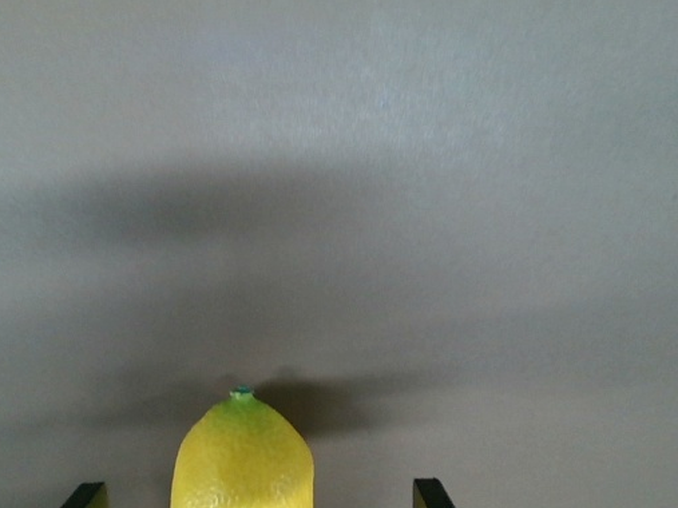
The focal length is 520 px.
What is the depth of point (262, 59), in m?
0.200
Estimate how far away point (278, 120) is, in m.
0.206
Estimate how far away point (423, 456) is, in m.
0.241
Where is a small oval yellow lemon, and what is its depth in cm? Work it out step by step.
Pixel: (242, 504)
Edges: (170, 501), (313, 497)
Span in pixels = √((313 − 170)² + (501 − 497)²) = 143 px
Physical span ≈ 5.6 cm
Depth = focal length × physical span ÷ span in pixels = 520 × 5.6 ÷ 143 = 20.4 cm
